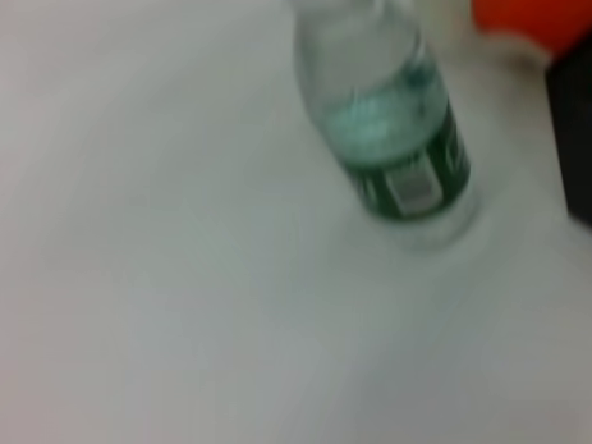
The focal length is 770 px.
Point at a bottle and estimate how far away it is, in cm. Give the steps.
Position in the image: (372, 90)
Endpoints: (309, 115), (429, 54)
Apparent size = sqrt((429 - 309)^2 + (115 - 54)^2) = 135 px
True size: about 5.5 cm
Distance = focal length * true size / apparent size = 770 * 5.5 / 135 = 31.4 cm
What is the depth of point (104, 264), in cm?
46.1
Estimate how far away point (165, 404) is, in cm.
39.1
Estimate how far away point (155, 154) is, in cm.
50.5
